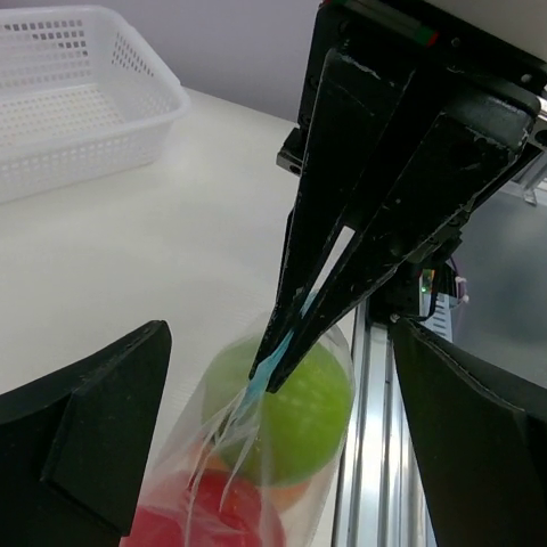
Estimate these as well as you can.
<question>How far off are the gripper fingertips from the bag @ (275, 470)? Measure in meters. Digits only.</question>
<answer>0.083</answer>
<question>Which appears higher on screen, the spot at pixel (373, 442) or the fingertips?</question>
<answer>the fingertips</answer>
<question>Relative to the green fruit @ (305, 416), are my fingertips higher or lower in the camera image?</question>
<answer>higher</answer>
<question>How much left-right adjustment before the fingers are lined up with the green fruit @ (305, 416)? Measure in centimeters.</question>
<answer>right: 1.2</answer>
